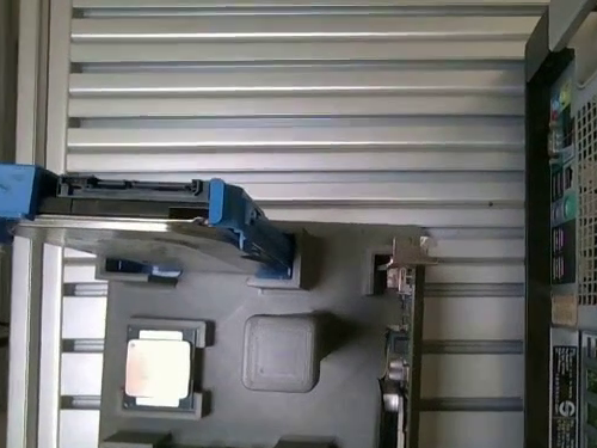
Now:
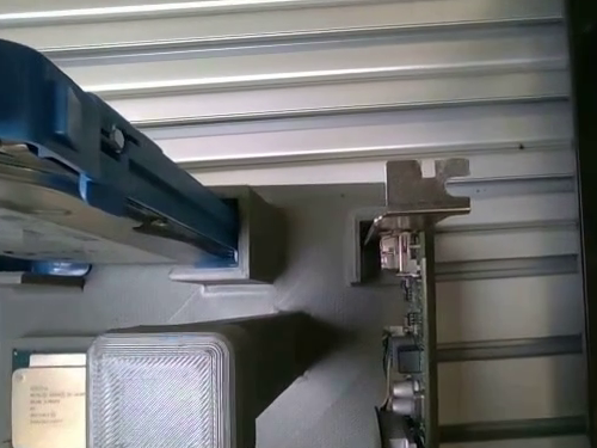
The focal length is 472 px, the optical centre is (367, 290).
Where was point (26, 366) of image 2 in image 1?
[137, 338]
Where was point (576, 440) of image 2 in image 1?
[514, 413]
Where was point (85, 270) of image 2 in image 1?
[177, 273]
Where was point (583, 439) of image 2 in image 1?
[519, 412]
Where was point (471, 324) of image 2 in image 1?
[446, 327]
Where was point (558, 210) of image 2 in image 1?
[513, 251]
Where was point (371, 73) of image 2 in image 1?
[387, 145]
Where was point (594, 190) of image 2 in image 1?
[536, 240]
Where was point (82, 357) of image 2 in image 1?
[178, 334]
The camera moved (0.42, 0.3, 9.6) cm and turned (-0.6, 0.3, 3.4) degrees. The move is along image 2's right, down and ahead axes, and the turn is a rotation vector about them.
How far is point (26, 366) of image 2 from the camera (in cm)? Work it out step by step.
Match in image 1: (137, 338)
Lens distortion: small
Without the rotation = (137, 338) rotated by (0.6, -0.3, -3.4) degrees = (137, 347)
Shift in x = 137 - 26 = 111 px
Pixels from centre = 137 - 367 = -230 px
Depth = (focal length × move right - pixels from centre × move ahead) / shift = (472 × 0.42 - (-230) × 9.6) / 111 = (198.24 - (-2208)) / 111 = 2406.24 / 111 = 21.7 cm
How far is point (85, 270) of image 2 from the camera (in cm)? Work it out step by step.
Match in image 1: (177, 273)
Lens distortion: small
Without the rotation = (177, 273) rotated by (0.6, -0.3, -3.4) degrees = (173, 279)
Shift in x = 173 - 85 = 88 px
Pixels from centre = 173 - 367 = -194 px
Depth = (focal length × move right - pixels from centre × move ahead) / shift = (472 × 0.42 - (-194) × 9.6) / 88 = (198.24 - (-1862.4)) / 88 = 2060.64 / 88 = 23.4 cm
